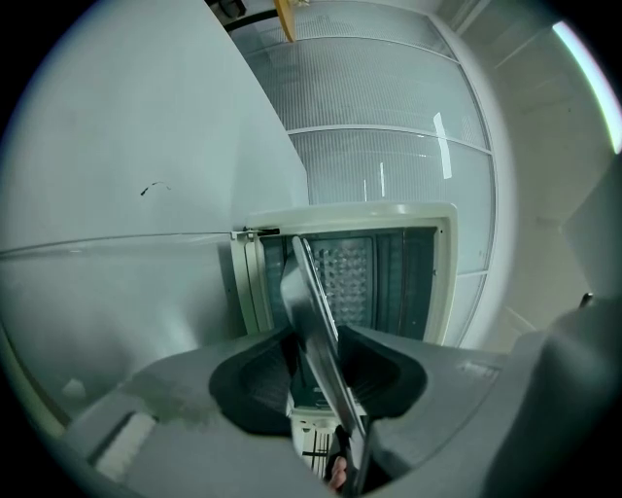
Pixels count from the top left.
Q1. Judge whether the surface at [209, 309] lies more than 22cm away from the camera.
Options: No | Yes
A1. No

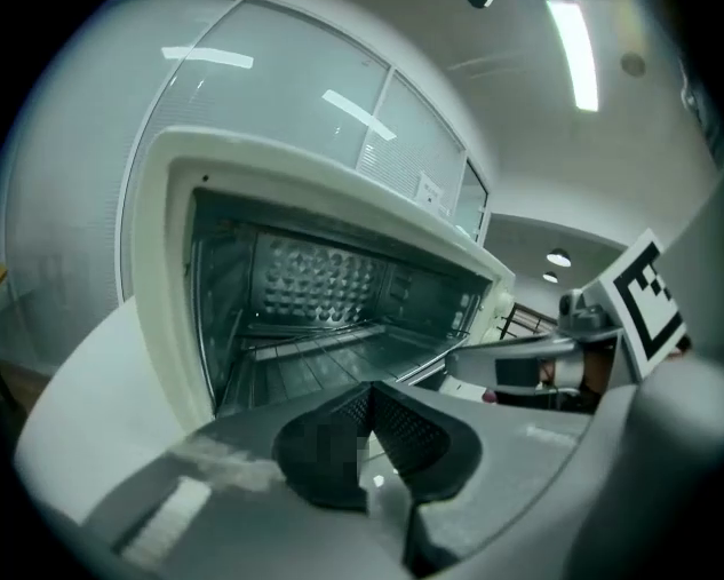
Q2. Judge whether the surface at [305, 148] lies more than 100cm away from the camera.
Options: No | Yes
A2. No

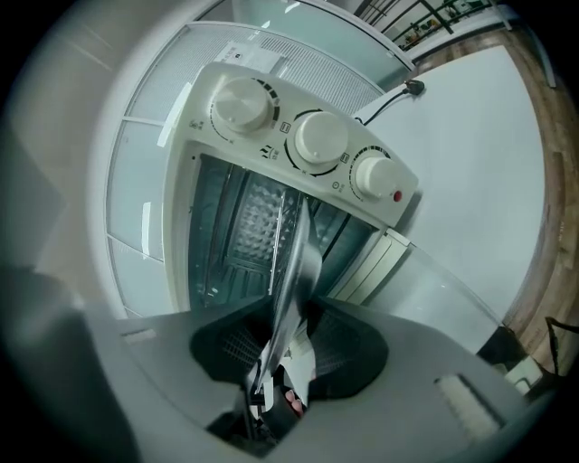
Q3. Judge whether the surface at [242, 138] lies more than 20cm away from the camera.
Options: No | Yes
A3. No

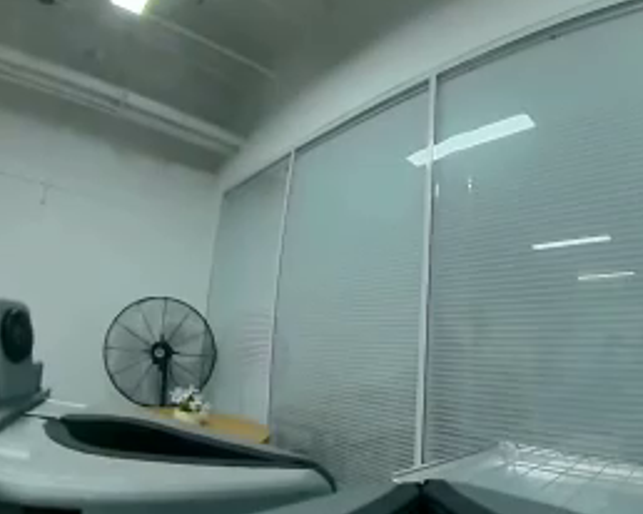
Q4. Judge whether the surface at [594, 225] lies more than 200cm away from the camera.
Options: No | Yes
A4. No

